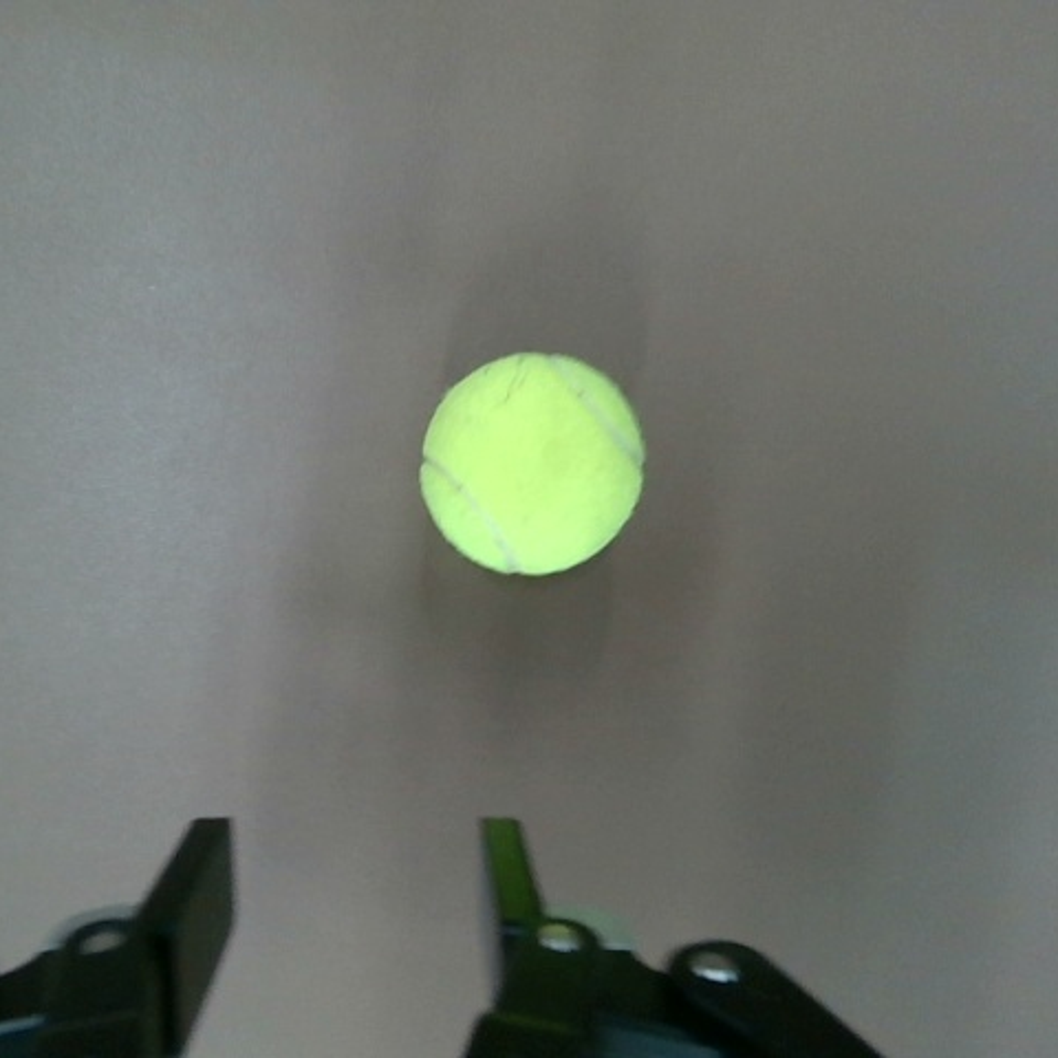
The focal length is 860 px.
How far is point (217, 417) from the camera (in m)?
0.276
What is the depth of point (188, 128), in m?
0.267
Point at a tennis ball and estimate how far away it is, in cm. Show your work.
Pixel: (530, 452)
Endpoints: (532, 353), (532, 574)
Apparent size = 574 - 353 = 221 px
True size ≈ 6.3 cm
Depth = focal length · true size / apparent size = 860 · 6.3 / 221 = 24.5 cm
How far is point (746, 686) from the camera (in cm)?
30.3
